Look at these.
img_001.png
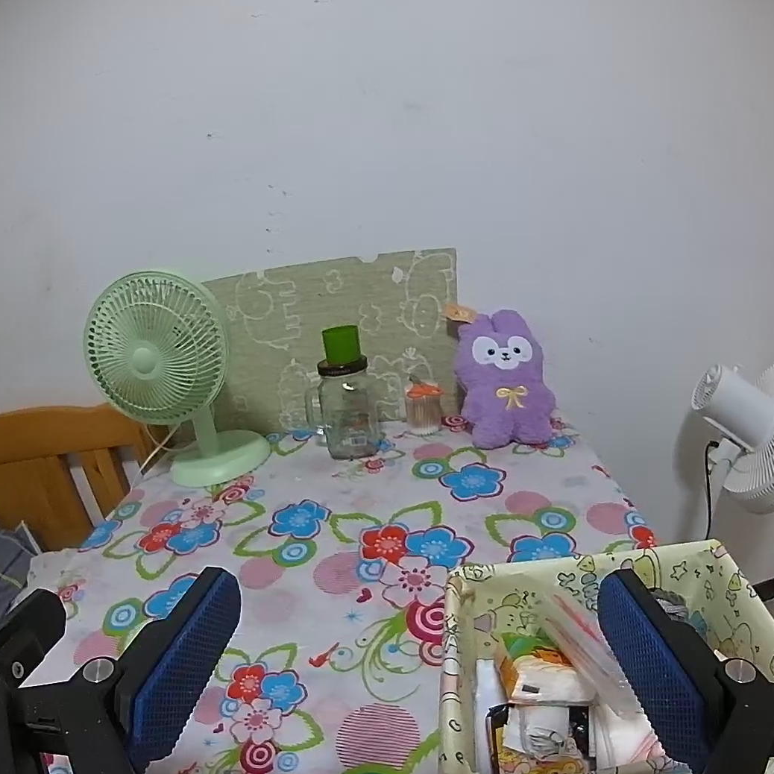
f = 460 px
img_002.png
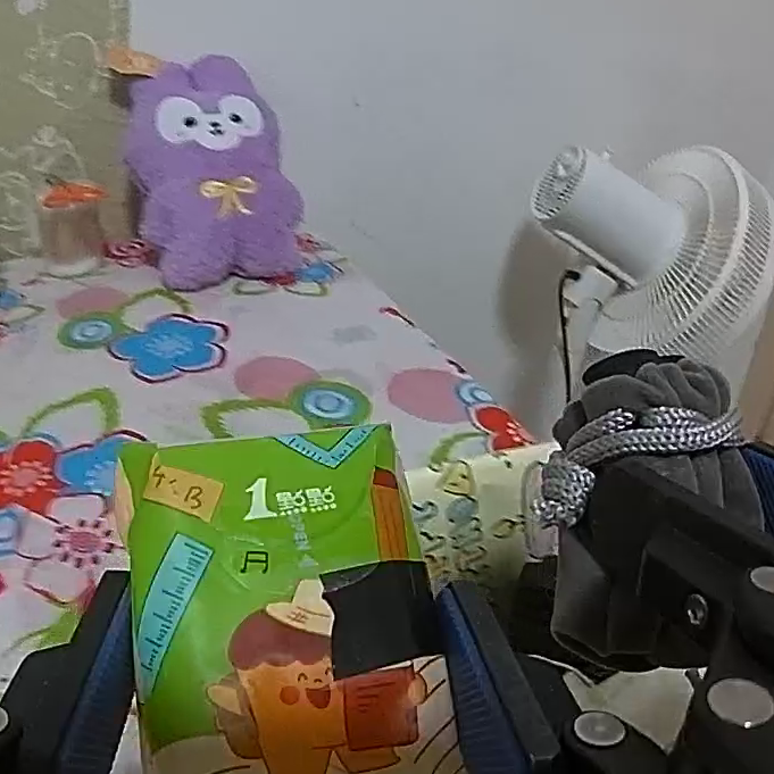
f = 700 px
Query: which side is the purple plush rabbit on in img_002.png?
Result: left
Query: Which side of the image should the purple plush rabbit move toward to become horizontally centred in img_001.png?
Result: left
